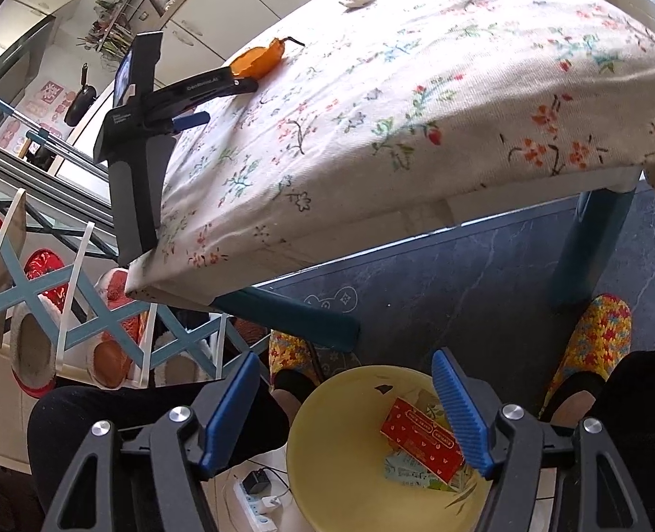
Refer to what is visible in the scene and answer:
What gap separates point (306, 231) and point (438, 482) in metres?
0.393

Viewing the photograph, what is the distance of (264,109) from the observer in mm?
216

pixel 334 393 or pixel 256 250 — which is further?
pixel 334 393

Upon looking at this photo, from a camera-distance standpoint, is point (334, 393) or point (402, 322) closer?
point (334, 393)

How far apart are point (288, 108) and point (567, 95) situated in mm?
171

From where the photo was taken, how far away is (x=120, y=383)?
0.464 m

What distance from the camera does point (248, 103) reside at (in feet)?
0.833

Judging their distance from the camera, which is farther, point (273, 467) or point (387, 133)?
point (273, 467)

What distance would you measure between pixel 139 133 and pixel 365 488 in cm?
48.1

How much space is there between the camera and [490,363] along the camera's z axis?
406mm

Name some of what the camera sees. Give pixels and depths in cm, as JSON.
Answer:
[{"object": "red wrapper", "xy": [421, 439], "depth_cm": 35.3}, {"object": "yellow bin", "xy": [326, 501], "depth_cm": 26.6}]

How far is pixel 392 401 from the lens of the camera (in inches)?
15.91

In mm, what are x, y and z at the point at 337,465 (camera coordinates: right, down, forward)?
(10, 259, 321)

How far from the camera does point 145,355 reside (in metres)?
0.424

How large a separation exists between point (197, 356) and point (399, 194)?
528 millimetres

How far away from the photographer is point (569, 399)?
9.25 inches

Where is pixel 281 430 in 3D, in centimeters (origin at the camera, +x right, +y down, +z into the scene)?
(-7.7, 26.1, 41.7)

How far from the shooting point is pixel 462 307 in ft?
1.541
